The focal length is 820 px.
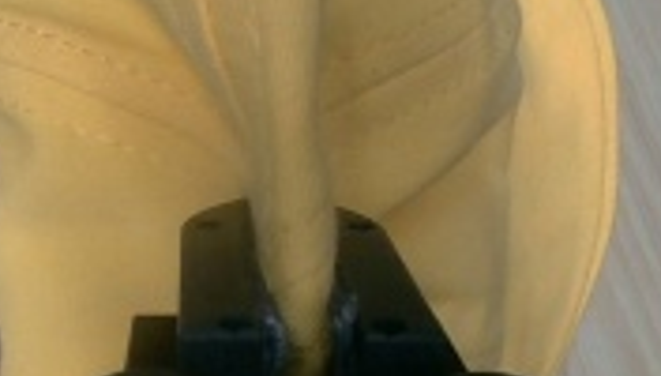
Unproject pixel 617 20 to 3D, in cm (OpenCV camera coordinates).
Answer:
(13.8, -8.1, 43.5)

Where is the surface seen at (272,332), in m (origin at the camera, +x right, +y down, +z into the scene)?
(-0.006, 0.015, 0.083)

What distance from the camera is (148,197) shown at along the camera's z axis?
0.441 ft

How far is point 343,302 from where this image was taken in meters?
0.087

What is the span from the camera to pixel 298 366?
0.088 metres

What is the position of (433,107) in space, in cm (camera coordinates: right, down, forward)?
(1.7, -1.4, 14.6)

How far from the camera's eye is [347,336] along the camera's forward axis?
0.270ft

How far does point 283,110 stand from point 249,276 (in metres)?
0.018

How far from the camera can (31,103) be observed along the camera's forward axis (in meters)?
0.131

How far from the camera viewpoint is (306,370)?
0.088m

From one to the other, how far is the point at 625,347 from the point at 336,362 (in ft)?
1.204

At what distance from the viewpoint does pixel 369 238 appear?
4.02 inches

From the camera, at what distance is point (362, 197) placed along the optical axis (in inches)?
5.53

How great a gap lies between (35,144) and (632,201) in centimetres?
35.2

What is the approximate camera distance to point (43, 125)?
13.2 centimetres
